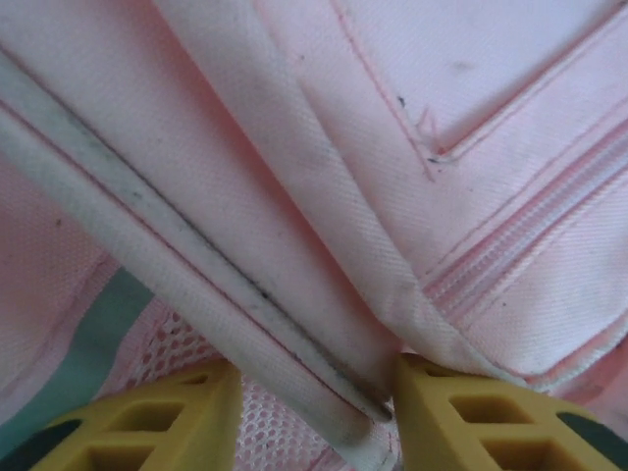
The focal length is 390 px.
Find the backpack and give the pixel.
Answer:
(392, 147)

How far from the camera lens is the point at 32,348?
79 mm

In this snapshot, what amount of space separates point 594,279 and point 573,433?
45mm

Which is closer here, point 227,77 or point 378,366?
point 227,77

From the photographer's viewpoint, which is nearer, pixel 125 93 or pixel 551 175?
pixel 125 93

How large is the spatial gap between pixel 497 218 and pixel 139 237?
0.075 meters

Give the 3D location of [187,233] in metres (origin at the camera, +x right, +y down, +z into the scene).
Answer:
(-0.022, 0.000, 0.070)

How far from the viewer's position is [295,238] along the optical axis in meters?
0.077

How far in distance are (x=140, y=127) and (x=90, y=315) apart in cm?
4.2

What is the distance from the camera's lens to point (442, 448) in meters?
0.057

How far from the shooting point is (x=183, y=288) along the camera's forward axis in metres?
0.069

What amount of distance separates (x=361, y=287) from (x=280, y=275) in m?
0.017

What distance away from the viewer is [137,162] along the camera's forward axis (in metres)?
0.066

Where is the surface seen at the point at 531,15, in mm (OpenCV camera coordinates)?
(51, -51, 88)

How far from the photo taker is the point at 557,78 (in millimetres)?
90

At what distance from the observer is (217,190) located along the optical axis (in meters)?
0.071

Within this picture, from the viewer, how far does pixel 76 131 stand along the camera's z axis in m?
0.062
